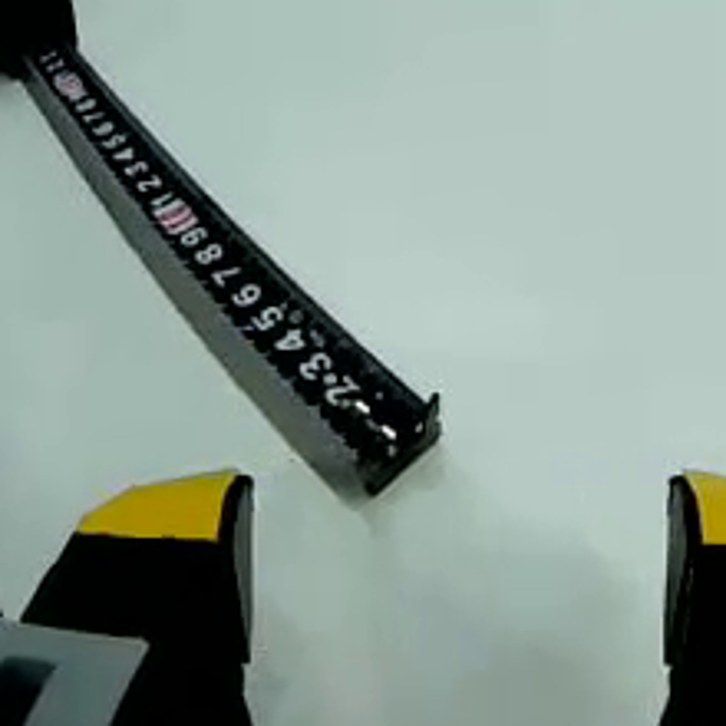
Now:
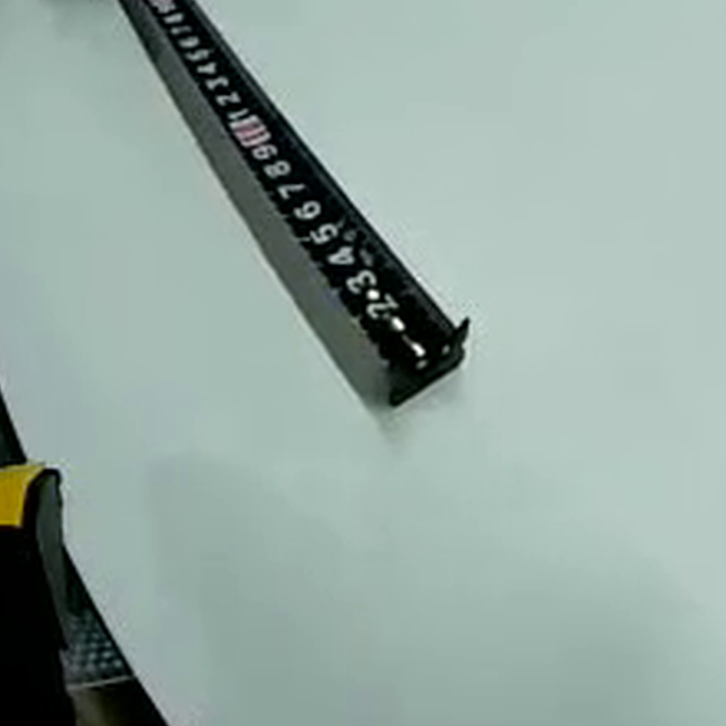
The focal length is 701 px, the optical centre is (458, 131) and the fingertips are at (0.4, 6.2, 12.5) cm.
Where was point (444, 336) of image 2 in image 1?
[414, 414]
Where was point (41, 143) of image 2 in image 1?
out of view
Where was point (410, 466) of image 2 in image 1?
[398, 553]
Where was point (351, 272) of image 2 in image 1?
[303, 357]
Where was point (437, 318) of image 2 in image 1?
[403, 394]
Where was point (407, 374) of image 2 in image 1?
[379, 463]
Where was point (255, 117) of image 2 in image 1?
[180, 200]
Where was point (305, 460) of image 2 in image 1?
[280, 560]
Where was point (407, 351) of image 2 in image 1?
[376, 436]
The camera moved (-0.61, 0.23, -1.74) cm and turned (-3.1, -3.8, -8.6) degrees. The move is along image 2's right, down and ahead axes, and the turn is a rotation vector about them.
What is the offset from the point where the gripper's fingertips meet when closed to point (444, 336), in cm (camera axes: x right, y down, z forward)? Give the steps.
Same point in image 1: (414, 414)
Lens distortion: too large to triangulate
Depth by eye: about 17.6 cm
Right of the camera: about -0.4 cm
Down from the camera: about 5.3 cm
From the fingertips = (right, down, depth) - fingertips = (-0.4, 5.3, 17.6) - (0.4, 6.2, 12.5) = (-0.8, -0.9, 5.1) cm
Between the fingers? no
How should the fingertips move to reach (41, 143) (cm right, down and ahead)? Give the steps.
Same point in image 1: out of view, so can't triangulate
Depth by eye: about 22.0 cm
Right of the camera: about -15.0 cm
Down from the camera: about 0.4 cm
From the fingertips = (right, down, depth) - fingertips = (-15.0, 0.4, 22.0) - (0.4, 6.2, 12.5) = (-15.4, -5.8, 9.5) cm
Between the fingers? no
